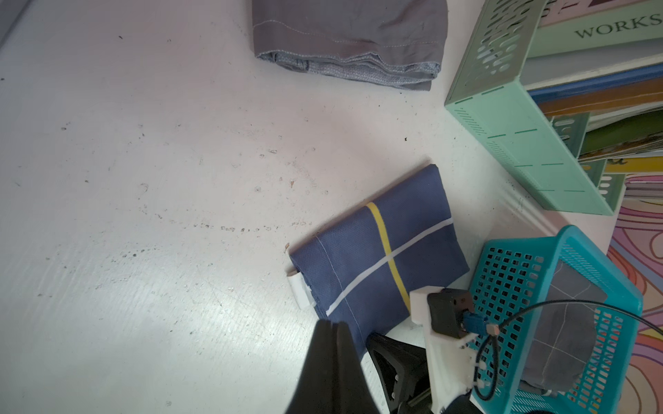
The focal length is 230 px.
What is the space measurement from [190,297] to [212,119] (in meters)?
0.15

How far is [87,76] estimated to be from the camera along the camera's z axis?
17.1 cm

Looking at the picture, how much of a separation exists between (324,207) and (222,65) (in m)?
0.16

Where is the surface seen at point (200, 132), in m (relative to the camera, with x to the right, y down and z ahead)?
(-0.115, -0.058, 0.203)

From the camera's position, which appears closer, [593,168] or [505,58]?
[505,58]

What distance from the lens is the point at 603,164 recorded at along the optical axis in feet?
1.08

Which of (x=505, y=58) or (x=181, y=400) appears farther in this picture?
(x=505, y=58)

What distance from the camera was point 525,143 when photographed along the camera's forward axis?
0.31 m

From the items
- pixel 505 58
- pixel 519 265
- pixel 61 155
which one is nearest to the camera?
pixel 61 155

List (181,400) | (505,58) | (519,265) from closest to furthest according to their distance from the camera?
(181,400), (505,58), (519,265)

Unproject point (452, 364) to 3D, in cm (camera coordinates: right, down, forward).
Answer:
(10.4, 13.0, 20.0)

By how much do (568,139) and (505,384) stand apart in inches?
11.93

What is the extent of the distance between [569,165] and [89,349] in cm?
55.4

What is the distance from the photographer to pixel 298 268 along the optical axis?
247 mm

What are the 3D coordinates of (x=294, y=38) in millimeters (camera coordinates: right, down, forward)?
(-33, -135, 202)

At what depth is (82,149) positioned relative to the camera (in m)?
0.17

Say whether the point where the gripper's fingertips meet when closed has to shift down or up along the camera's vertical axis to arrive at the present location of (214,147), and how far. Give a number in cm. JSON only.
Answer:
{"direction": "up", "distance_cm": 9.8}

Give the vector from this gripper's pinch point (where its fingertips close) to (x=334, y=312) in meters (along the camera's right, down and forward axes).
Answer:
(0.002, 0.066, 0.170)

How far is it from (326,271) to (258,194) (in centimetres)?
10.6

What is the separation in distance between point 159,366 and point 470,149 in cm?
43.9

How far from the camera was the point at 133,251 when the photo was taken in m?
0.19

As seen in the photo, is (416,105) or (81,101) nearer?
(81,101)

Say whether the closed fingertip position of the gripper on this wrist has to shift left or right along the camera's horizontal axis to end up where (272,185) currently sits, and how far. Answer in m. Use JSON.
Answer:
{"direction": "left", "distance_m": 0.059}

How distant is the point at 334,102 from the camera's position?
252 millimetres

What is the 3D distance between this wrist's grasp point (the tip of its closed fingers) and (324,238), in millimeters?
158

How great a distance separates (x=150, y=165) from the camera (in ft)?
0.62

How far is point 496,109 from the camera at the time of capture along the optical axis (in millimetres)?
282
